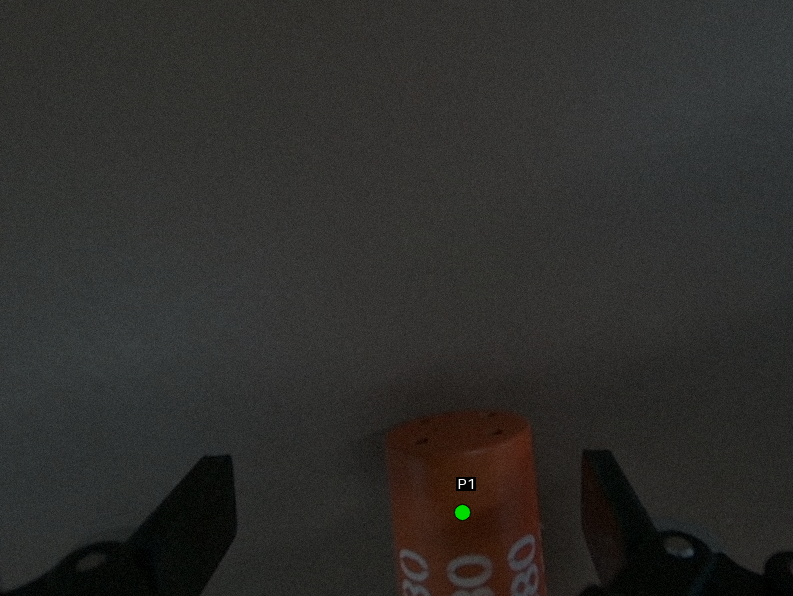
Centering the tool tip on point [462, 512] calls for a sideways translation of 14 mm right.
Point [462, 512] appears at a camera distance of 161 mm.
